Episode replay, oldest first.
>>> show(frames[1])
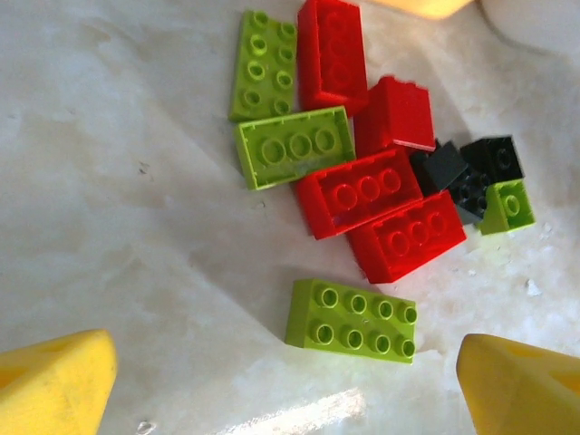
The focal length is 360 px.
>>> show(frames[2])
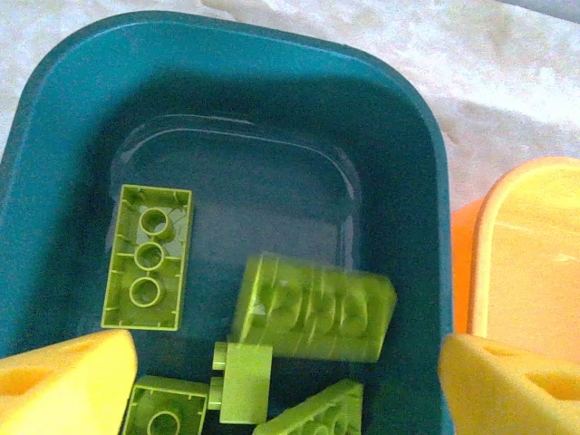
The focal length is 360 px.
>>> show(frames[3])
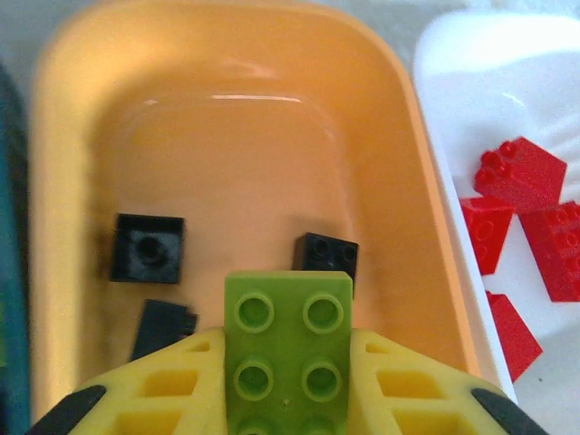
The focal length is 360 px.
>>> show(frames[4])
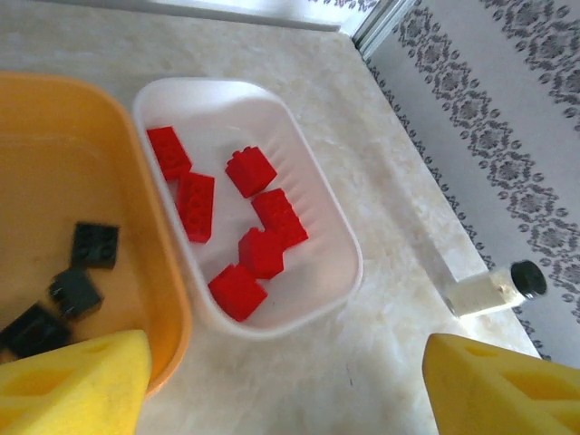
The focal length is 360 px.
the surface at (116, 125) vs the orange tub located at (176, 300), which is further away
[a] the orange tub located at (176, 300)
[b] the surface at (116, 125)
b
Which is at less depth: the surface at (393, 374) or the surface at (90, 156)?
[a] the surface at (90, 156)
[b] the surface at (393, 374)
a
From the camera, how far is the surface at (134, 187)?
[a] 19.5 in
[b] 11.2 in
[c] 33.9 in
b
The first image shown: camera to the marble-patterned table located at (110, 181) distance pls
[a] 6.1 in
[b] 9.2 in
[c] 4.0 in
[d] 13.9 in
a
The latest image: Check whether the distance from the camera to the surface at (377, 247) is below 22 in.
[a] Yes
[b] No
a
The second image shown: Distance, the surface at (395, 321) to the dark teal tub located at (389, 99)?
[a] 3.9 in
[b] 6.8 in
a
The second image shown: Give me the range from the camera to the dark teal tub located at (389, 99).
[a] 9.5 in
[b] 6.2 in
b
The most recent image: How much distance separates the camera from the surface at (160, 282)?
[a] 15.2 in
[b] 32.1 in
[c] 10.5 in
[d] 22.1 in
c
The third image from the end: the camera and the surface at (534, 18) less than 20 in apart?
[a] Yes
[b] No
a
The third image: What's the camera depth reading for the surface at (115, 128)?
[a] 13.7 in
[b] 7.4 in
b
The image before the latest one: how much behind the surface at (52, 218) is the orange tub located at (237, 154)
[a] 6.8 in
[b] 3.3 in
b
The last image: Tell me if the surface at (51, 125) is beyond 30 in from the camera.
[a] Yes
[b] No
b
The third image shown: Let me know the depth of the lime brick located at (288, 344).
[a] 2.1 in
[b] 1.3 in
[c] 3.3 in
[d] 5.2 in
c
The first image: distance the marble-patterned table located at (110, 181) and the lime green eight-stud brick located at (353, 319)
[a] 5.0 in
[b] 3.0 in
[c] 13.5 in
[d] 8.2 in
a
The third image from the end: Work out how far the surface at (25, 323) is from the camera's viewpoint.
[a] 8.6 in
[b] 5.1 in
b
